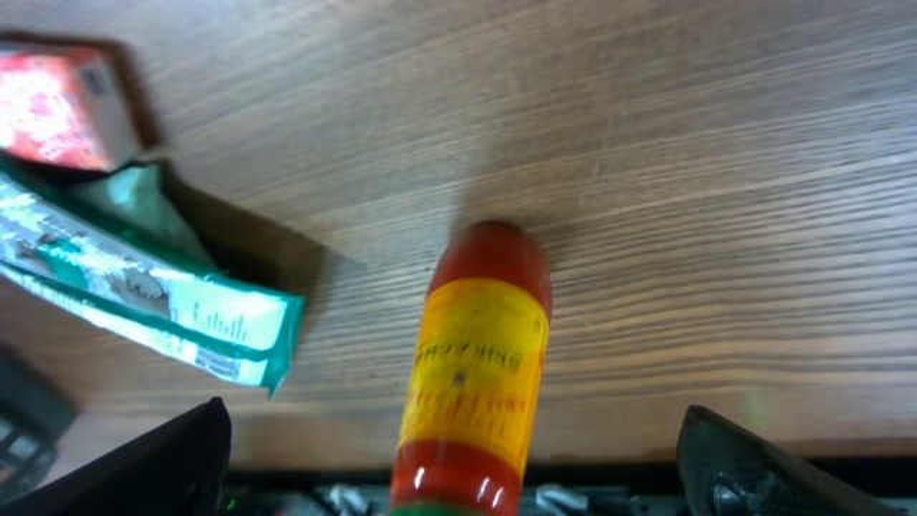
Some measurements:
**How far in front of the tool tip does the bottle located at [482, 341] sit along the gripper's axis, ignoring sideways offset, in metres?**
0.076

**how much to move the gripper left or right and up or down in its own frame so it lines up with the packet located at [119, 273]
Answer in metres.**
left by 0.179 / down by 0.039

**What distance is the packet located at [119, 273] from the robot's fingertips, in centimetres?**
23.5

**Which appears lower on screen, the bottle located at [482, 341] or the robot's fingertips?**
the robot's fingertips

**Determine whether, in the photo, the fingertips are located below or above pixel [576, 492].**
above

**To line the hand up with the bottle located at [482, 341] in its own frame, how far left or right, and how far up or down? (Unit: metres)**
right by 0.010 / down by 0.032

